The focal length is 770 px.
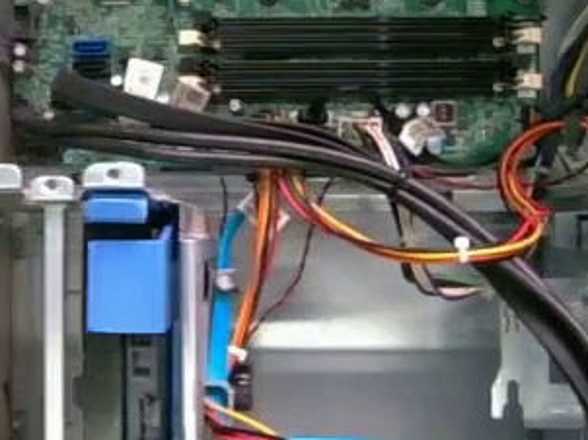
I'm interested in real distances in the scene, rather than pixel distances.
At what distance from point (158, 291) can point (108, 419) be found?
0.040 metres

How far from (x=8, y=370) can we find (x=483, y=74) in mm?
261

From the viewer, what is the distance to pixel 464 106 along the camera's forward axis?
0.361 meters

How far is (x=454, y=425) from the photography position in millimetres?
375

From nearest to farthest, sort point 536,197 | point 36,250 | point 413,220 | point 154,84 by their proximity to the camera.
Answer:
point 154,84
point 413,220
point 536,197
point 36,250

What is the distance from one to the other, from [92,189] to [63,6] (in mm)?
175

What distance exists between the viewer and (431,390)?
37.5 centimetres

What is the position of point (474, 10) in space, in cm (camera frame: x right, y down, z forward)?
(8.3, -9.7, 36.2)

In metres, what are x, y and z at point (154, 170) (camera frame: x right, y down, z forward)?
(-0.067, -0.024, 0.367)

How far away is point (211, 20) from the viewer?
34.4 cm

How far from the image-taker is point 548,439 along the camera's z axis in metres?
0.360

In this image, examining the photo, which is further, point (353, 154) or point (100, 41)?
point (100, 41)

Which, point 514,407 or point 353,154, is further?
point 514,407

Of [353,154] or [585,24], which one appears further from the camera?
[585,24]

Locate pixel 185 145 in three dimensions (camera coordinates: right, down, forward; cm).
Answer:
(-4.1, -2.8, 28.6)

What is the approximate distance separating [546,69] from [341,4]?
101 mm

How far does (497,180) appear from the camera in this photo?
35.6cm

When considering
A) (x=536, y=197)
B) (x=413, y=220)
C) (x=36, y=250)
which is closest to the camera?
(x=413, y=220)

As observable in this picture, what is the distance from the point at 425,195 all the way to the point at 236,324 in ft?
0.299

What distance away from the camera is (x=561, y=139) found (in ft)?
1.156

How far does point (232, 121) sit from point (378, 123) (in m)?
0.076

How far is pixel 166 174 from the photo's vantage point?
0.366 metres

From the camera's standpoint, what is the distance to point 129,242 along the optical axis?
0.707 feet
